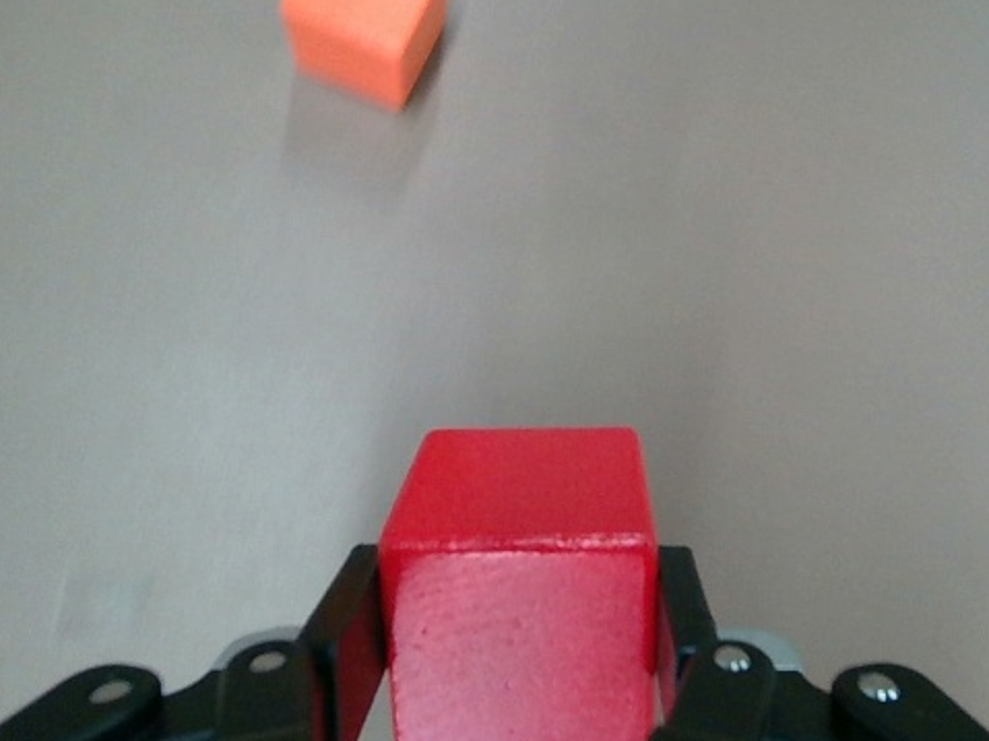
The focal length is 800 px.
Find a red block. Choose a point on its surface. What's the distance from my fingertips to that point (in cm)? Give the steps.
Where the fingertips would meet: pixel (519, 588), depth: about 16.4 cm
Red block: pixel (519, 605), depth: about 13.8 cm
Forward = object depth - fingertip depth = 13.8 - 16.4 = -2.6 cm
Right of the fingertips: about 0.2 cm
Down from the fingertips: about -0.7 cm
Straight-line distance = sqrt(forward^2 + right^2 + down^2) = sqrt((-2.6)^2 + 0.2^2 + (-0.7)^2) = 2.7 cm
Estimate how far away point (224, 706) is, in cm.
10.3
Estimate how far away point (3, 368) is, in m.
0.291
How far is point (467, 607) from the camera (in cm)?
13.8
